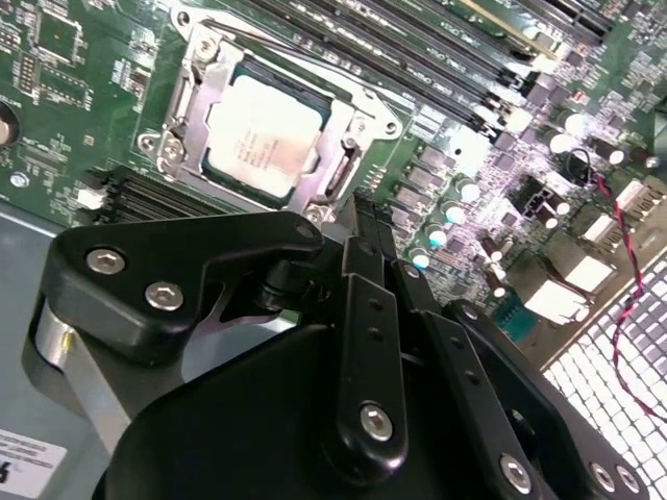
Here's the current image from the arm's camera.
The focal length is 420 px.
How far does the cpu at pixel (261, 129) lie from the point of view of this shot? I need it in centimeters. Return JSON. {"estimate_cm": 17.4}
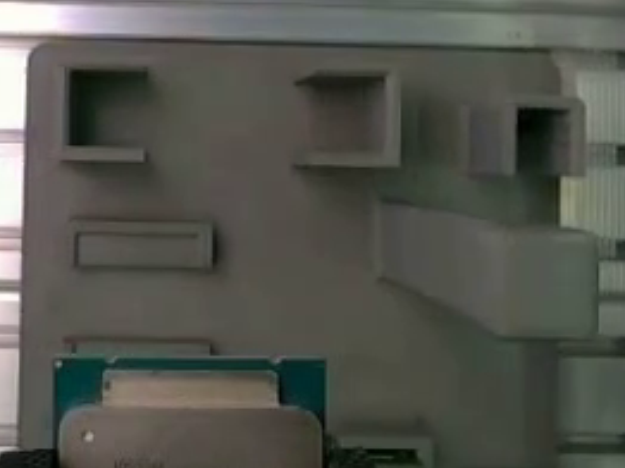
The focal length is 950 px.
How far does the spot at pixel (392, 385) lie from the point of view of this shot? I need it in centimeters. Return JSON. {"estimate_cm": 40.5}
